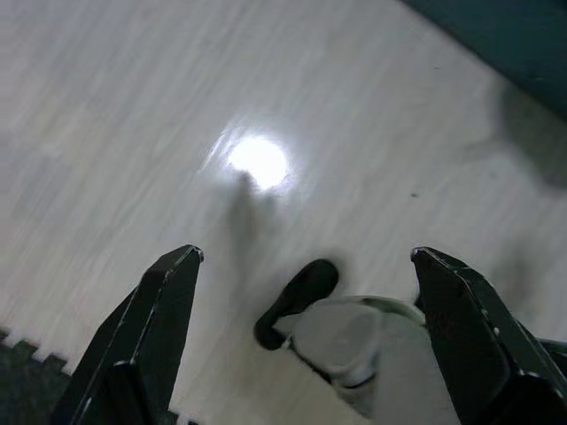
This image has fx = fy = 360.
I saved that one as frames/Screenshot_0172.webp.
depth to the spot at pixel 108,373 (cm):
6.5
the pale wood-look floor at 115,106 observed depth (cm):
59.0
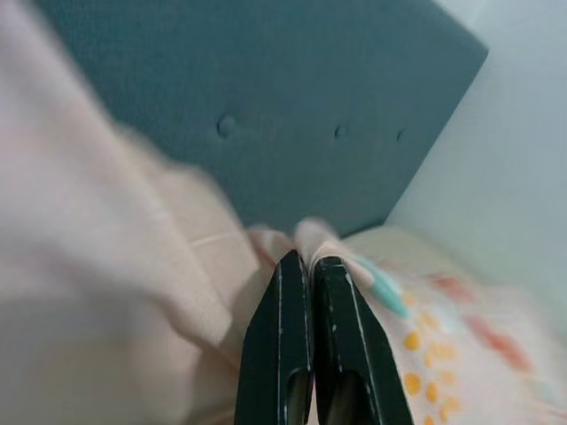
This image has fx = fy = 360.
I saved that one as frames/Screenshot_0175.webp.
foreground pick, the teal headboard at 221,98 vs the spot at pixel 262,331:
spot at pixel 262,331
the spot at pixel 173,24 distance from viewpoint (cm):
27.9
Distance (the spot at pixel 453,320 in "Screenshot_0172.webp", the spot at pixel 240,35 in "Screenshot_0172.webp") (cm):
62.1
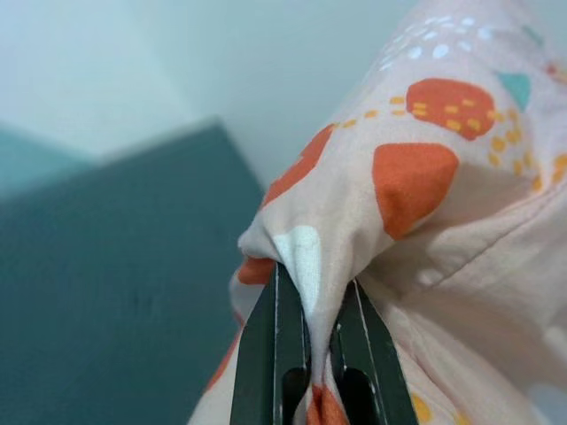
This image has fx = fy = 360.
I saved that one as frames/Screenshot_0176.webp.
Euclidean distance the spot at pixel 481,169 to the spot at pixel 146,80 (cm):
88.8
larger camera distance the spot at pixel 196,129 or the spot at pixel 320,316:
spot at pixel 196,129
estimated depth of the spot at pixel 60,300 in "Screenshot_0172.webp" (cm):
59.7
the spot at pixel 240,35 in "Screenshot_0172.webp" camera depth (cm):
60.6
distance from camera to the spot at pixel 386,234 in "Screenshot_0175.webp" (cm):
89.6
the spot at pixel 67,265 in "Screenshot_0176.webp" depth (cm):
43.7
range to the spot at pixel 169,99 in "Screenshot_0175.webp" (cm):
30.5
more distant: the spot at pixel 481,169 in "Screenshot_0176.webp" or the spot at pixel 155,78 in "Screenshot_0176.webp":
spot at pixel 155,78 in "Screenshot_0176.webp"
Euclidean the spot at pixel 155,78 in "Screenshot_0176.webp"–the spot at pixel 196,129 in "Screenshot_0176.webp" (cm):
17.4
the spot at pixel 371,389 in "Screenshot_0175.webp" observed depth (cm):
6.3
